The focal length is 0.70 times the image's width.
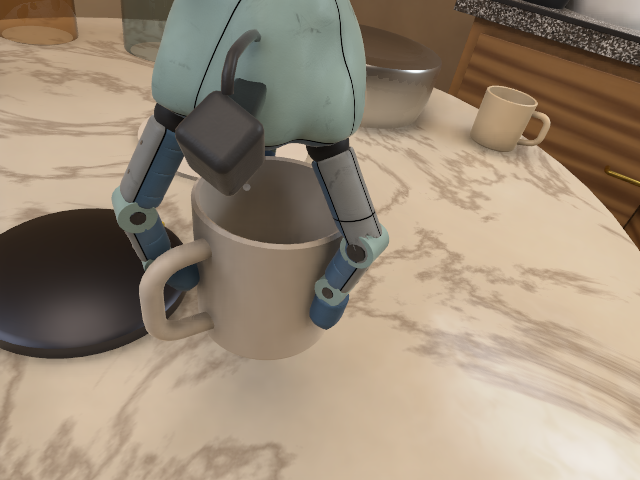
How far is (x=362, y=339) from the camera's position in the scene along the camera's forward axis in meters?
0.414

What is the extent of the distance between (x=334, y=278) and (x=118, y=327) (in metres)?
0.218

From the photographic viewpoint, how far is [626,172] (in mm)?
1432

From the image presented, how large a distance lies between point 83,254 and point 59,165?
19.0 centimetres

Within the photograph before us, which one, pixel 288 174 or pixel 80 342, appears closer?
pixel 288 174

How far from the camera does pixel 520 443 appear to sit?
0.360 meters

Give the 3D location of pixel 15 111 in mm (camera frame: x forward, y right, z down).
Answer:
(620, -416, -175)

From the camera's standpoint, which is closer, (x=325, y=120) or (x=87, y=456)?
(x=325, y=120)

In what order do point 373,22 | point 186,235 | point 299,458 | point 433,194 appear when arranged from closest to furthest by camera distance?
point 299,458 < point 186,235 < point 433,194 < point 373,22

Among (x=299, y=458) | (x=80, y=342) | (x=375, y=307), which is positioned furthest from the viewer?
(x=375, y=307)

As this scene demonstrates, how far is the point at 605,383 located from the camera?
42.7 centimetres

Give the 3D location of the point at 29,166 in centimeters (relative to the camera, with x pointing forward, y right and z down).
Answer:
(52.8, -33.7, -8.5)

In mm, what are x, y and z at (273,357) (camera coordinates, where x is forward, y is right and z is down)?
(266, -27, 69)

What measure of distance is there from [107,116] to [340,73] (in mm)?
584

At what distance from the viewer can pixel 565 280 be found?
0.547m

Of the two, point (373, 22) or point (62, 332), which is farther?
point (373, 22)

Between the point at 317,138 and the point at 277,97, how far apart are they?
0.026 m

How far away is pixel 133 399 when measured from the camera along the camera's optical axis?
12.97 inches

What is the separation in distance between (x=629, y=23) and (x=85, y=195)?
67.57 inches

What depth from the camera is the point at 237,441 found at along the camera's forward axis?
319 millimetres

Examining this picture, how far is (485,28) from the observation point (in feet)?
4.884

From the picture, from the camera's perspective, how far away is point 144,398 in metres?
0.332

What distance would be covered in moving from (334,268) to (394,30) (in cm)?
308.5
